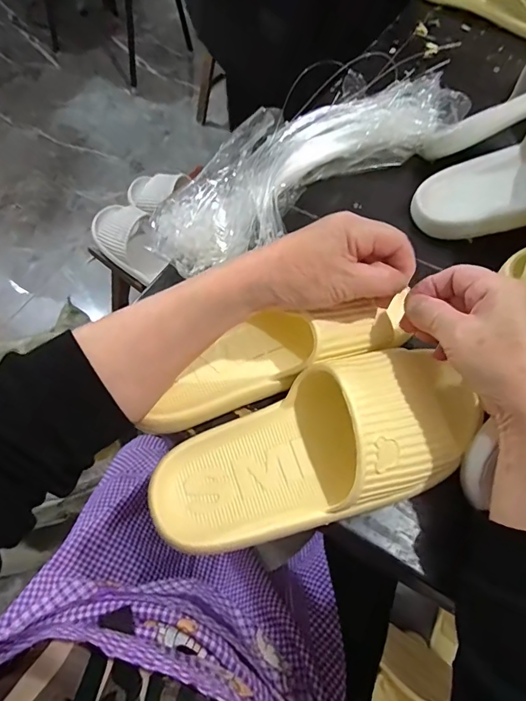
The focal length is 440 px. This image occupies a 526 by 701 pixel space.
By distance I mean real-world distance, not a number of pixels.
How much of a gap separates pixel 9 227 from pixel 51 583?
1.553 meters

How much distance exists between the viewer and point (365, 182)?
0.513 metres

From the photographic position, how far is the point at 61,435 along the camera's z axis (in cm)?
26.8

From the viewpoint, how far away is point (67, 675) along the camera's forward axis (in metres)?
0.226

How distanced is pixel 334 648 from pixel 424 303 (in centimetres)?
44.3

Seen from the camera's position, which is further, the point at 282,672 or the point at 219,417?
the point at 282,672

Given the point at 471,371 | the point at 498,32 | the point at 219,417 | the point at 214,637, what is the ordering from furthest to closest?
1. the point at 498,32
2. the point at 214,637
3. the point at 219,417
4. the point at 471,371

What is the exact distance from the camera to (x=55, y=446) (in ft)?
0.876

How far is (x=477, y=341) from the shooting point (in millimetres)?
264

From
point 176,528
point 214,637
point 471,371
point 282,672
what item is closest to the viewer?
point 471,371

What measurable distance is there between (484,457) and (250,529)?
0.550 ft

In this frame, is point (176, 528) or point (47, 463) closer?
point (47, 463)

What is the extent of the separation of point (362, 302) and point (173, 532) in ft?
0.707

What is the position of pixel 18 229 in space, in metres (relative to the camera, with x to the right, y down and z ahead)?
(-0.936, -0.463, 1.690)

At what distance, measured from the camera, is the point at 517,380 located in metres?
0.248

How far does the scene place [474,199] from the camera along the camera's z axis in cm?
44.0

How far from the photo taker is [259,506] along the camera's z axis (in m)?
0.314

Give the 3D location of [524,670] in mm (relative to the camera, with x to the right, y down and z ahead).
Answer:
(149, 183, 253)

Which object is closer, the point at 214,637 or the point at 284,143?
the point at 214,637

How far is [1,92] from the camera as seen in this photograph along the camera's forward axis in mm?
2223

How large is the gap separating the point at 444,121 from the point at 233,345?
350 millimetres

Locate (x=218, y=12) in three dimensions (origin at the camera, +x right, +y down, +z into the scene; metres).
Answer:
(-0.074, -0.560, 0.732)

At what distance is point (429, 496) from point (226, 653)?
0.235 metres
